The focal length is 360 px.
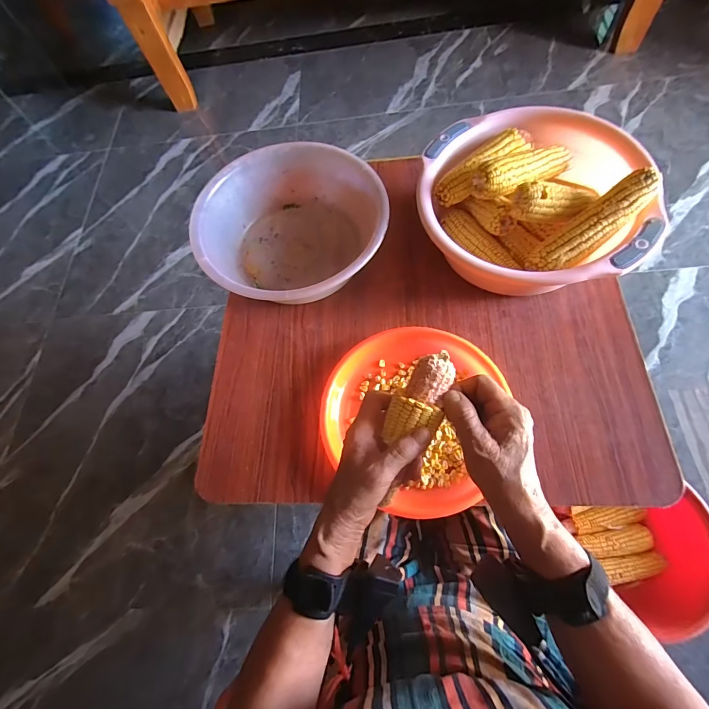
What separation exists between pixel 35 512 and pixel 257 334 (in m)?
0.802

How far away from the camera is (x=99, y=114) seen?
1.417 meters

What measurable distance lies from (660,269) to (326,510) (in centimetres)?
126.7

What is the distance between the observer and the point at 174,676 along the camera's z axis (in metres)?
0.754

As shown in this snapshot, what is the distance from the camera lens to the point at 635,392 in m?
0.455

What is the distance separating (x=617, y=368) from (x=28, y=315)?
142.3 cm

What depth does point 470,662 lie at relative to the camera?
1.085 feet

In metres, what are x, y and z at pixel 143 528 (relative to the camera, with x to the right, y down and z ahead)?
(-0.498, 0.412, 0.856)

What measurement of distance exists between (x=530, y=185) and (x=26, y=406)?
1.239m

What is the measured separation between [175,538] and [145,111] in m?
1.567

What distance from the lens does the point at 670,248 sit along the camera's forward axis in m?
1.083

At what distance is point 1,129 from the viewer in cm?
145.1

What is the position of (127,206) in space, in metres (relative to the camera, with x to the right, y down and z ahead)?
(-0.772, -0.502, 1.233)

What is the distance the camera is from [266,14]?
1.533 m

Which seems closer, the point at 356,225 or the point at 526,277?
the point at 526,277

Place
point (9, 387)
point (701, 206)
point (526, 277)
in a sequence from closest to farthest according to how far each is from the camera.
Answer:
point (526, 277) → point (9, 387) → point (701, 206)

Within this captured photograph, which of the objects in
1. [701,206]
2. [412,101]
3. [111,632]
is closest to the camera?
[111,632]

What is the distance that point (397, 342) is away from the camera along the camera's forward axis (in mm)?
512

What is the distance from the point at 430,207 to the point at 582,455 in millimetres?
365

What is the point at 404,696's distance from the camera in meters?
0.265

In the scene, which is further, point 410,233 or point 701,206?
point 701,206

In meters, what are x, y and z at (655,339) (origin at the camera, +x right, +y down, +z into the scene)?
(0.820, -0.042, 0.985)

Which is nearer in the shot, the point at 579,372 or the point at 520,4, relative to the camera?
the point at 579,372
